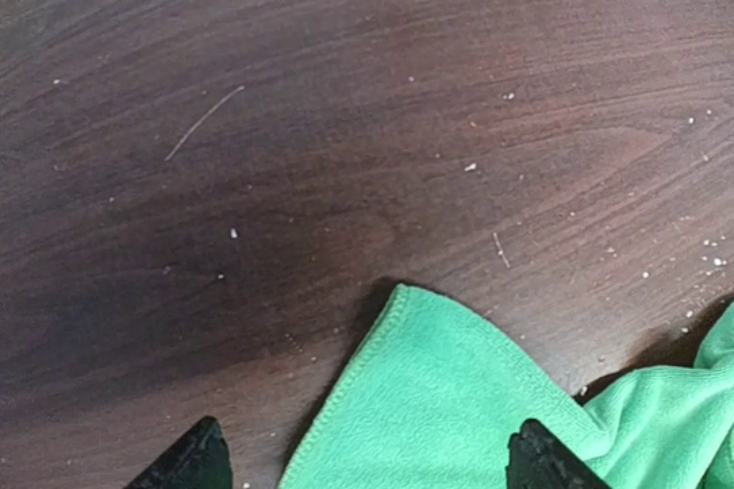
The green towel seen at (408, 436) to the right of the gripper? Reply YES or NO.
=> YES
Would moving the gripper ahead by 12 cm leave its fingertips short of the green towel seen at (408, 436)? Reply YES or NO.
=> NO
